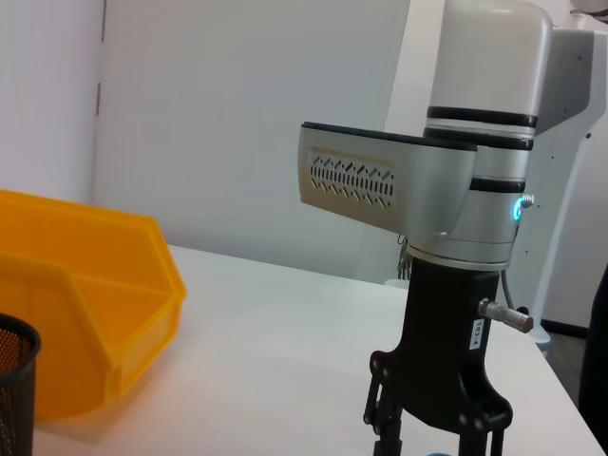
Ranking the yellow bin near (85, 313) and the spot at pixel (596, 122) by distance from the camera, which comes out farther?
the spot at pixel (596, 122)
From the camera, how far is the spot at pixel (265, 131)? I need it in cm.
79.6 centimeters
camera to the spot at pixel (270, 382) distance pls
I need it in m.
0.493 meters
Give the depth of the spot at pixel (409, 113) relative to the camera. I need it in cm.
251.5 centimeters
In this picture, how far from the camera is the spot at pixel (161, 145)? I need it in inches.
32.1 inches
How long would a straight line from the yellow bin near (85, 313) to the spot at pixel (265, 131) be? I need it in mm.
484 millimeters
